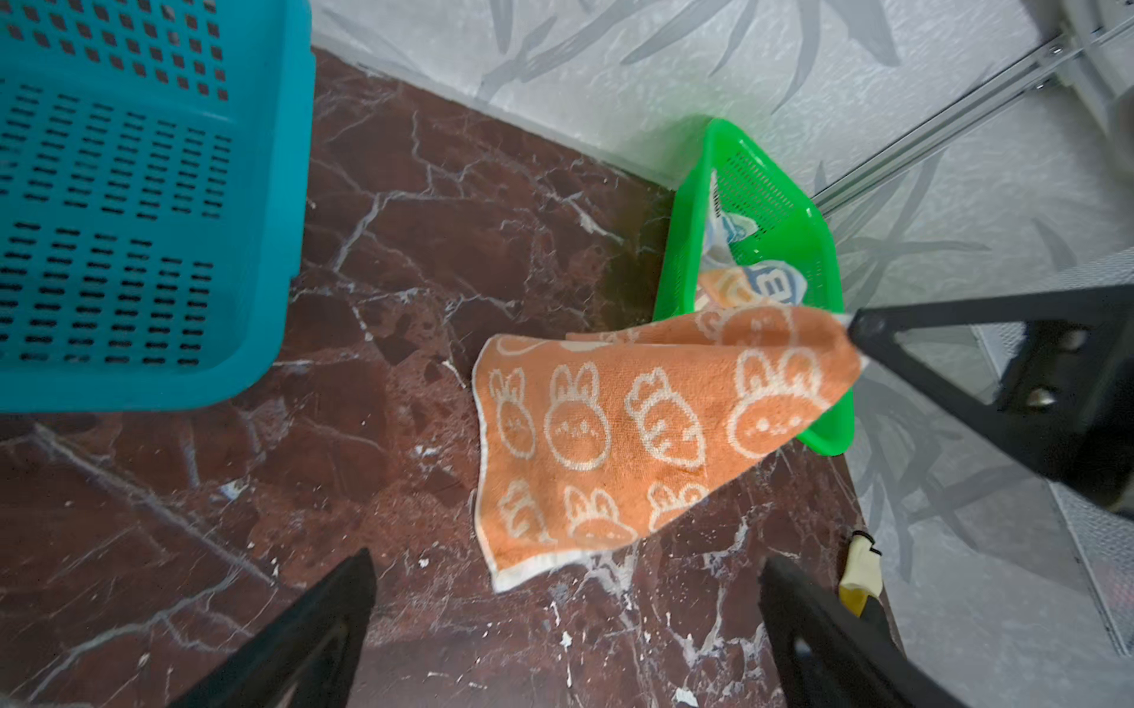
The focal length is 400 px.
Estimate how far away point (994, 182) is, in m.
0.55
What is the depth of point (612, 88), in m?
0.49
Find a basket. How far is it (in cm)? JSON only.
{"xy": [155, 99], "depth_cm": 27.5}
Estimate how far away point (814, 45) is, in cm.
47.1
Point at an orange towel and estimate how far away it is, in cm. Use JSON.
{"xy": [628, 419], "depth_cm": 23.5}
